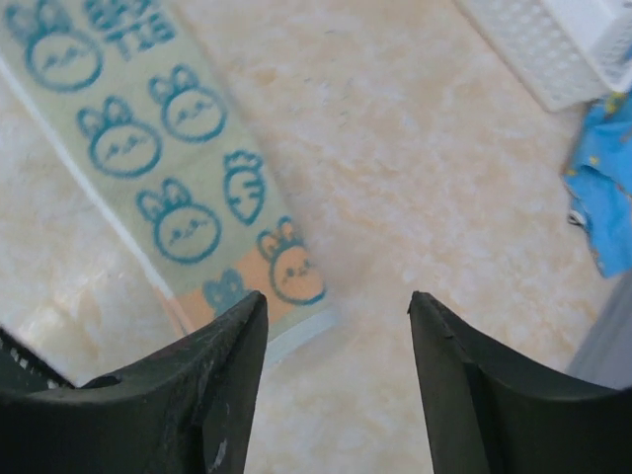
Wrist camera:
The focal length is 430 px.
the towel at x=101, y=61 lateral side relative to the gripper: left
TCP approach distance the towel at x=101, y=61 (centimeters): 24
